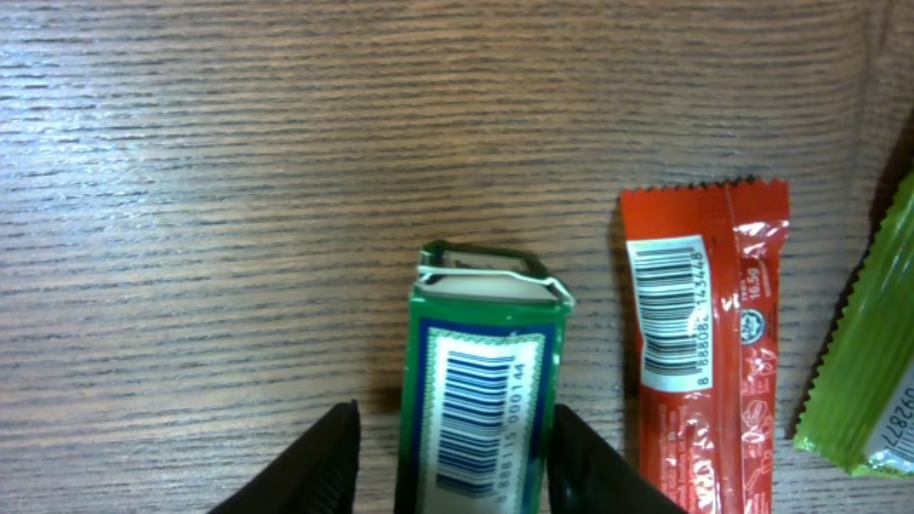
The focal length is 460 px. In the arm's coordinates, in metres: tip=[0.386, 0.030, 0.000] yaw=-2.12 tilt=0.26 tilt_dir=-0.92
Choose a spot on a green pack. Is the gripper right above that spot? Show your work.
Green pack: at (490, 304)
Going straight down, the gripper lands at: (451, 425)
Error right in the picture ≈ 0.004 m
Error up in the picture ≈ 0.032 m
Picture right, in the arm's axes = (cos(yaw), sin(yaw)) = (cos(-2.12), sin(-2.12)) = (-0.522, -0.853)
Picture up, in the arm's axes = (-sin(yaw), cos(yaw)) = (0.853, -0.522)
Move = error right × picture right + error up × picture up = 0.004 × (-0.522, -0.853) + 0.032 × (0.853, -0.522) = (0.025, -0.020) m
Goal = tip + move = (0.386, 0.030) + (0.025, -0.020) = (0.411, 0.010) m
Distance to move = √(0.025² + (-0.020)²) = 0.032 m
Lined up (within 0.02 m)? 0.032 ≥ 0.02, so no
